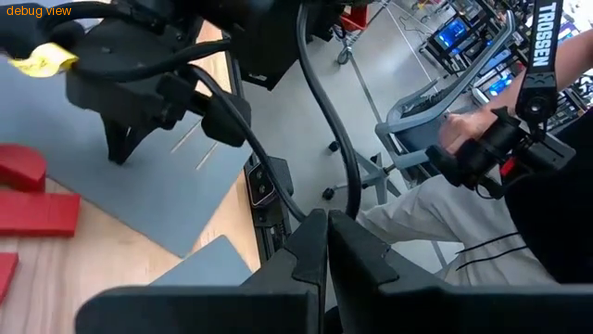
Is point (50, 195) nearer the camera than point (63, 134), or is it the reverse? Closer: point (50, 195)
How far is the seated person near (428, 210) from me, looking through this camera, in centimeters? It's roughly 87.4 centimeters from the lens.
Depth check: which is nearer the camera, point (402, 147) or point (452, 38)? That's point (402, 147).
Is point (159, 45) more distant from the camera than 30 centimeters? nope
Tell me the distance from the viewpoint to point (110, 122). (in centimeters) It's 24.5 centimeters away.
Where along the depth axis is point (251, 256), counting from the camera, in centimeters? Close to 31.2 centimeters.
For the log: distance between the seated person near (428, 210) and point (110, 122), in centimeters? Roughly 83.9 centimeters.
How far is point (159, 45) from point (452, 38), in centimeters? Straight line: 484.5 centimeters.
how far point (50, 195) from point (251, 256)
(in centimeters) The distance is about 17.9 centimeters.
